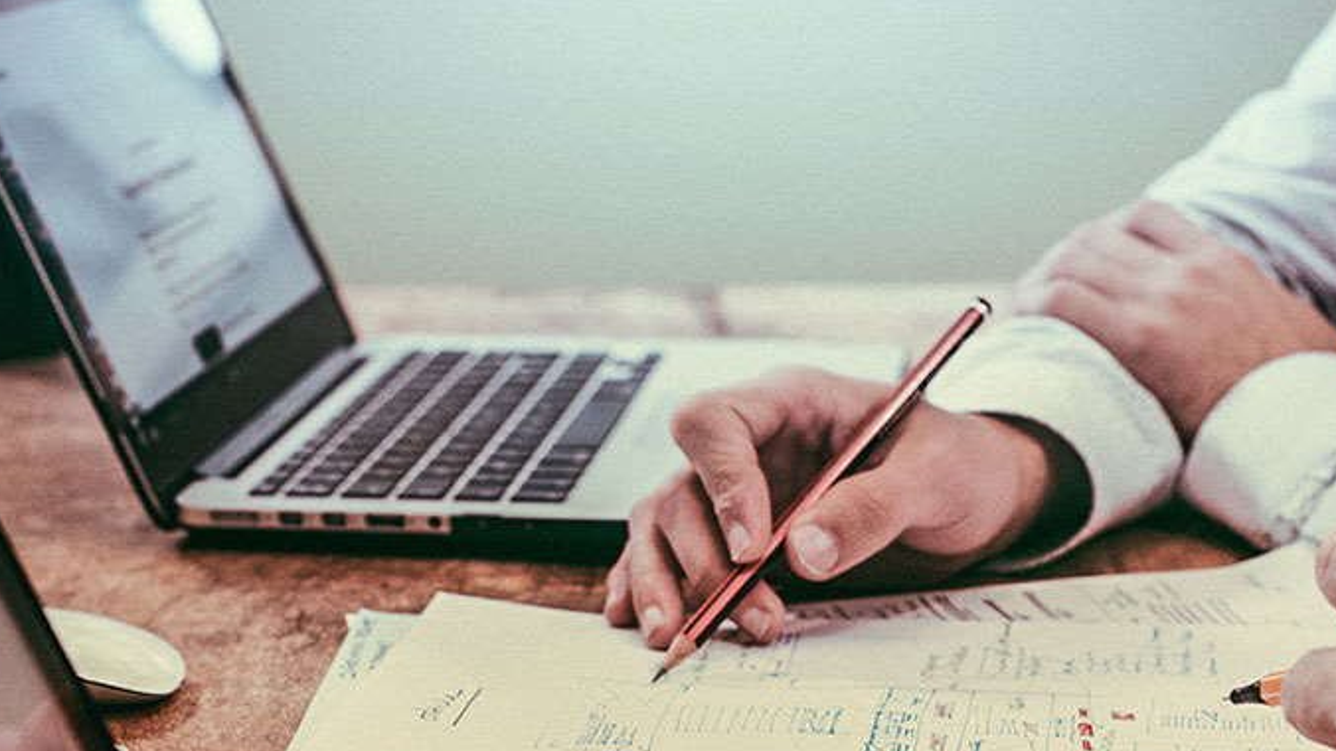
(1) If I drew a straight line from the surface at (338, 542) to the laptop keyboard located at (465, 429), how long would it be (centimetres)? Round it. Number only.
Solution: 8
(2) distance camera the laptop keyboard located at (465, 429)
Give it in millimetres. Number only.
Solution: 686
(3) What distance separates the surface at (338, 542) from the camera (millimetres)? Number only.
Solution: 634
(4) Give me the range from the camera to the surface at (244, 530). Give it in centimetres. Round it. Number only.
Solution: 63
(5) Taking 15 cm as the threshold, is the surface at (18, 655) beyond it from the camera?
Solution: Yes.
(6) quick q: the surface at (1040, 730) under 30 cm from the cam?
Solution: No.
